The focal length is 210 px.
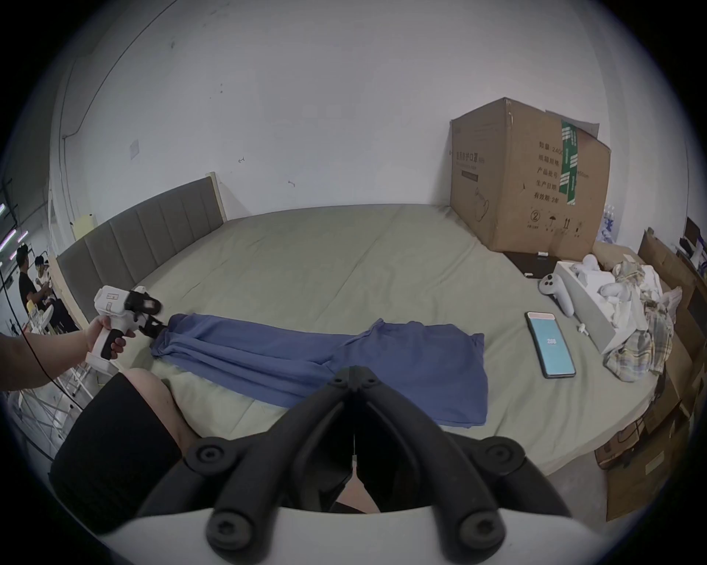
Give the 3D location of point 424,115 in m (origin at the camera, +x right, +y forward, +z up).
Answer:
(0.373, 0.830, 0.886)

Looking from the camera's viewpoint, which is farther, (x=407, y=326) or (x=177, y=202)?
(x=177, y=202)

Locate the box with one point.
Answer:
[527, 179]

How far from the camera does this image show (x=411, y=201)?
1118 mm

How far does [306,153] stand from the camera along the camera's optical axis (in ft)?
3.407

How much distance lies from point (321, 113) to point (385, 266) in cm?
99.4

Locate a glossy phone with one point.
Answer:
(550, 350)

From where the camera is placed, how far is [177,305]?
480 millimetres

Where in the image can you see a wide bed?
(344,259)

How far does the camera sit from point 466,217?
2.654 feet

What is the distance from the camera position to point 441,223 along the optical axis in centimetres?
81.6

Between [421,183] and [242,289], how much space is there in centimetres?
104.1

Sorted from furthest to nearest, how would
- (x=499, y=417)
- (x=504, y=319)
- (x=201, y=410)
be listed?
(x=504, y=319)
(x=201, y=410)
(x=499, y=417)

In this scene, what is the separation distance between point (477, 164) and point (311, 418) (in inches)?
35.44

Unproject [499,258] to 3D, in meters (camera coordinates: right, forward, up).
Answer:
(0.456, 0.546, 0.078)

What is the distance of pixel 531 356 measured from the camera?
264 mm

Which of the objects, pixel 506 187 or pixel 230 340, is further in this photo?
pixel 506 187

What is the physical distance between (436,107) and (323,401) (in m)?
1.288

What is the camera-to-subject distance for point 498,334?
32.0 cm

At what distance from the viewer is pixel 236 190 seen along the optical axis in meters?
1.208
